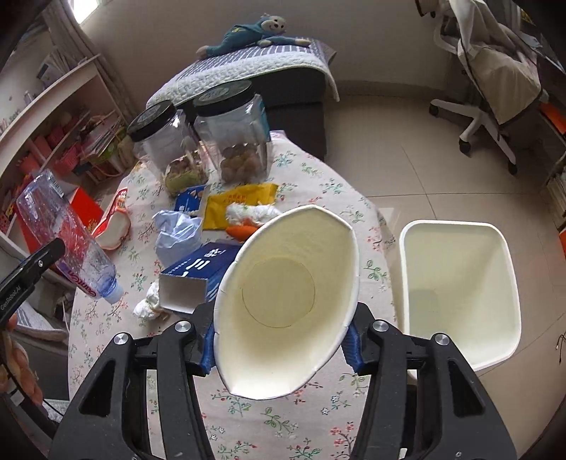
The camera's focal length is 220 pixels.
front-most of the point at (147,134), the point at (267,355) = the point at (267,355)
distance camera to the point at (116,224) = 32.4 centimetres
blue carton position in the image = (202,269)
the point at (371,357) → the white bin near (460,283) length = 42.5 centimetres
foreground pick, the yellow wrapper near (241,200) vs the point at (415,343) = the point at (415,343)
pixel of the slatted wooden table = can't see any slatted wooden table
